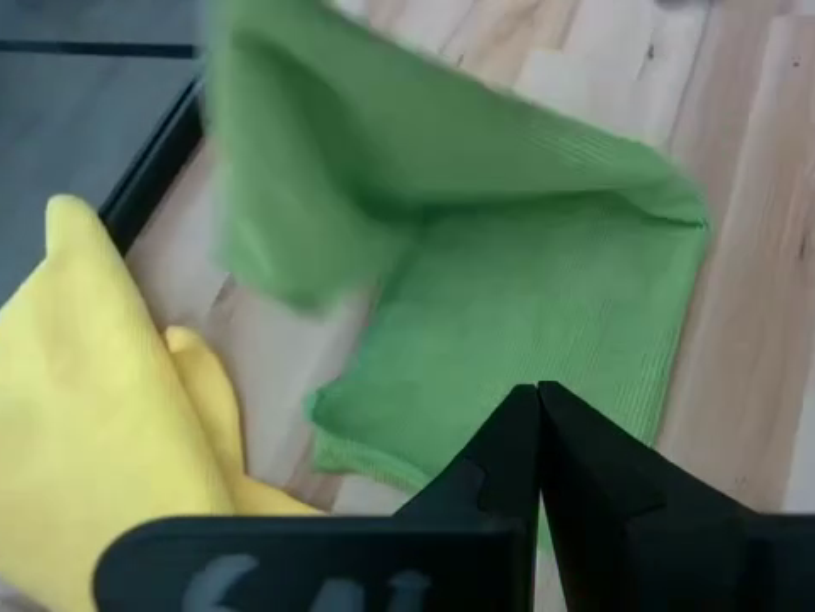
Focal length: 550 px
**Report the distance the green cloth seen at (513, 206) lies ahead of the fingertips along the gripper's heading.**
That'd be 184 mm.

